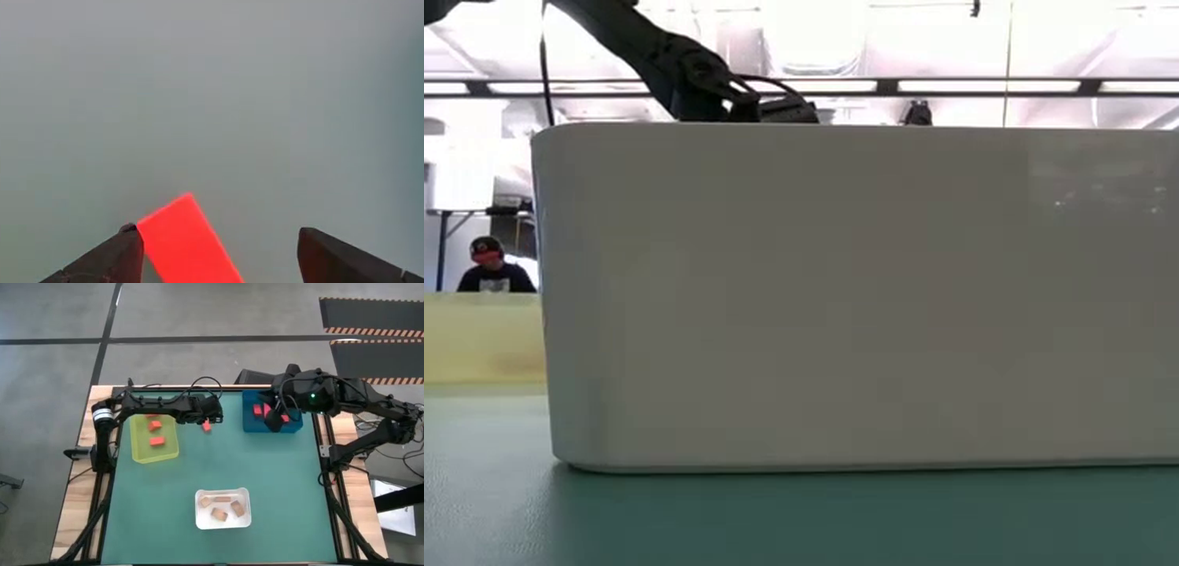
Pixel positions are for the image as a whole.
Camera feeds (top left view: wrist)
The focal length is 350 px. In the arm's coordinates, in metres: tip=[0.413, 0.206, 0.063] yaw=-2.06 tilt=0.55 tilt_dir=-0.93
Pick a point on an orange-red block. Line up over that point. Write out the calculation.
Orange-red block: at (197, 270)
Where the gripper would land: (197, 238)
Gap right in the picture ≈ 0.000 m
Gap up in the picture ≈ -0.013 m
Picture right, in the arm's axes = (cos(yaw), sin(yaw)) = (cos(-2.06), sin(-2.06)) = (-0.470, -0.883)
Picture up, in the arm's axes = (-sin(yaw), cos(yaw)) = (0.883, -0.470)
Move = gap right × picture right + gap up × picture up = 0.000 × (-0.470, -0.883) + (-0.013) × (0.883, -0.470) = (-0.011, 0.006) m
Target = tip + move = (0.413, 0.206) + (-0.011, 0.006) = (0.402, 0.212) m
Length of the move = √((-0.011)² + 0.006²) = 0.013 m
Lined up already (within 0.02 m)? 0.013 < 0.02, so yes
